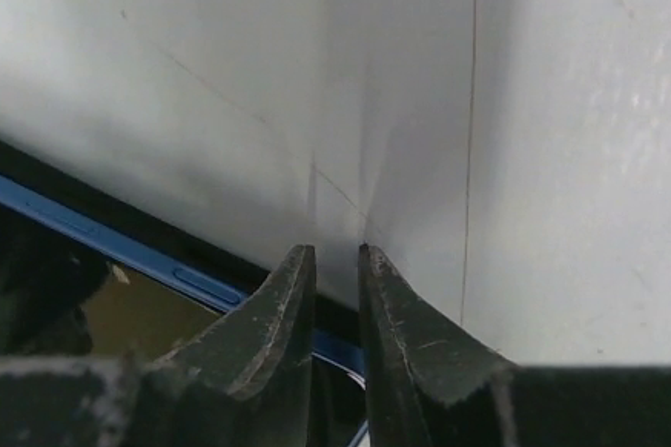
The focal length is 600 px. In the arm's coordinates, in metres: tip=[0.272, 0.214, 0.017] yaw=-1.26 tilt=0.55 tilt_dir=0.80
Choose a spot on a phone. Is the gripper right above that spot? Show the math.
Phone: pixel (14, 257)
Going straight down, the gripper lands at: (337, 239)
Error right in the image ~ -0.087 m
Error up in the image ~ -0.008 m
Image right, in the arm's axes = (cos(yaw), sin(yaw)) = (cos(-1.26), sin(-1.26)) = (0.306, -0.952)
Image up, in the arm's axes = (-sin(yaw), cos(yaw)) = (0.952, 0.306)
Move = error right * image right + error up * image up = -0.087 * (0.306, -0.952) + (-0.008) * (0.952, 0.306) = (-0.034, 0.080) m
Goal = tip + move = (0.272, 0.214) + (-0.034, 0.080) = (0.238, 0.294) m
Length of the move = sqrt((-0.034)**2 + 0.080**2) = 0.087 m
Lined up (within 0.02 m)? 0.087 >= 0.02, so no
